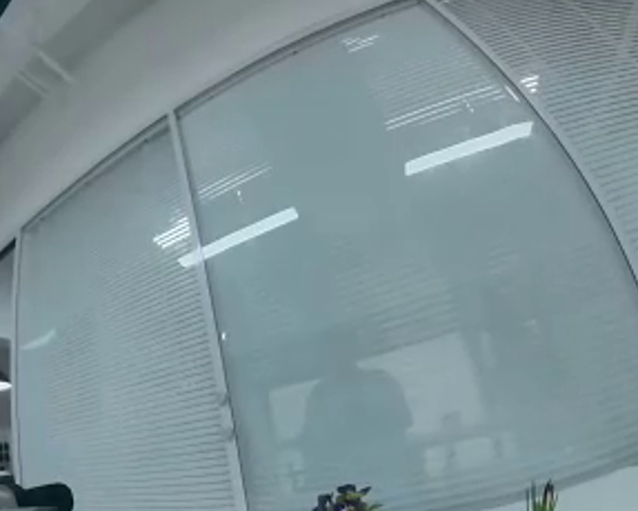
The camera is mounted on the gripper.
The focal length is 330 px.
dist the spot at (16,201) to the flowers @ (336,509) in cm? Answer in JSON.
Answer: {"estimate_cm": 222}
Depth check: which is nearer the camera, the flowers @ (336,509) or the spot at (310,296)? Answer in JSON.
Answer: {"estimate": "flowers @ (336,509)"}
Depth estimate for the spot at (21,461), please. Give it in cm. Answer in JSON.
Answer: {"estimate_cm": 83}
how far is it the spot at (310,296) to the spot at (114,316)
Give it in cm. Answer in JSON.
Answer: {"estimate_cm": 70}
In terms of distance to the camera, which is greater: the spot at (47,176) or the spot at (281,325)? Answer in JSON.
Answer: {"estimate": "spot at (47,176)"}
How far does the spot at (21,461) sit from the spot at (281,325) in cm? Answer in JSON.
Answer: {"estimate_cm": 127}
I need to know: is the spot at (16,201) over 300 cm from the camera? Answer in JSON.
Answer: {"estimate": false}
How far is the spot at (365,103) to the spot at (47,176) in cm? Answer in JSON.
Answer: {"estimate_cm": 160}
